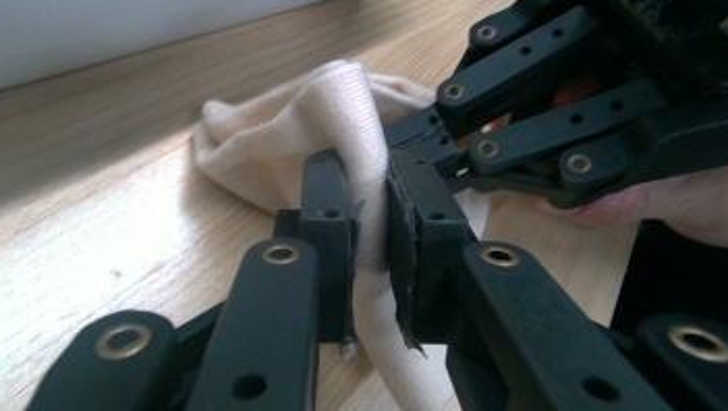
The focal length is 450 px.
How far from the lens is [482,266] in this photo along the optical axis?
2.85 inches

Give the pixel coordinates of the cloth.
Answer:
(289, 138)

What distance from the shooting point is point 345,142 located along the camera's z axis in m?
0.10

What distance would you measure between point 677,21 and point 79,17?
15.0cm

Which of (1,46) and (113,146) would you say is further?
(113,146)

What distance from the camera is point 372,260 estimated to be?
0.10 metres

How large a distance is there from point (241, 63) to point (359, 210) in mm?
95

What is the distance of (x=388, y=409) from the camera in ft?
0.42

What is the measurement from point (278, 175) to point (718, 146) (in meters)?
0.11

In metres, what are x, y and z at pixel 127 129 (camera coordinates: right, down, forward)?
(-0.070, -0.022, 0.128)

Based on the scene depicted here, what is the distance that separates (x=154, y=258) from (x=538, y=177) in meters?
0.10

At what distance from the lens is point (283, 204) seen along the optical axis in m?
0.13

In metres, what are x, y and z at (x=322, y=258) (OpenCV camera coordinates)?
(-0.008, 0.009, 0.080)

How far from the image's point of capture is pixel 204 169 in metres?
0.13

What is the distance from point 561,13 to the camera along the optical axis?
137 millimetres

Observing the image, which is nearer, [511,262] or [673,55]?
[511,262]

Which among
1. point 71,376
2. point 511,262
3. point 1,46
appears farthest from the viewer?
point 1,46

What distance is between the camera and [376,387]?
5.15 inches
